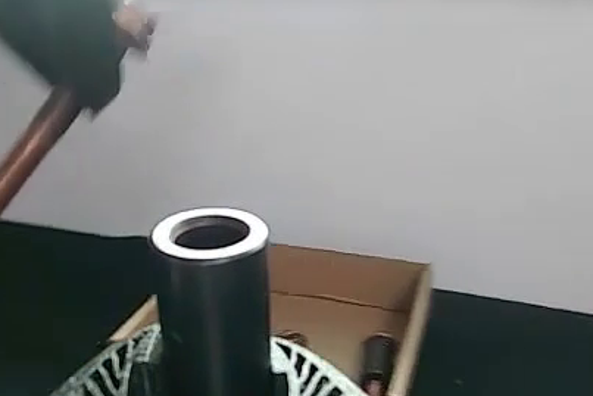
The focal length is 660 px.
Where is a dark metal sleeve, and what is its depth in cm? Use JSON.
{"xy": [214, 295], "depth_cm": 11.2}
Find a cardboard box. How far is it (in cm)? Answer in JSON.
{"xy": [337, 298], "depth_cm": 48.6}
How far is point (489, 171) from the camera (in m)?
0.450
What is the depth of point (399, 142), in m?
0.470
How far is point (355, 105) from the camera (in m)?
0.473
